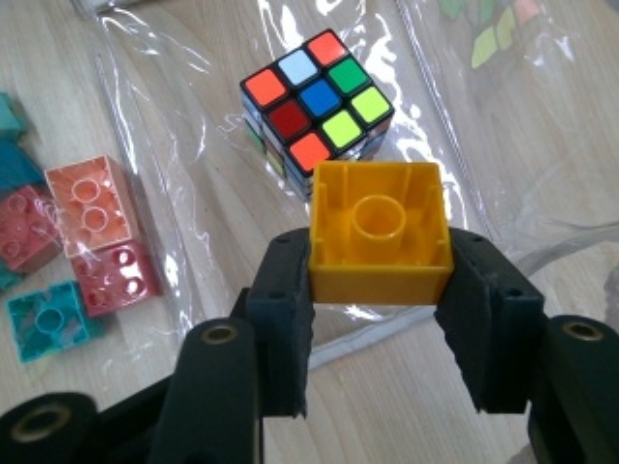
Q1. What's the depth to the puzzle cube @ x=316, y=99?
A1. Approximately 19.9 cm.

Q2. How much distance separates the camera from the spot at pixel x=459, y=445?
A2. Around 23.6 cm.

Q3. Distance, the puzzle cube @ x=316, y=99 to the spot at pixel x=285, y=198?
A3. Around 7.0 cm, point to point.

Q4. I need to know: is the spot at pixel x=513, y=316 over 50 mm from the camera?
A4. Yes.

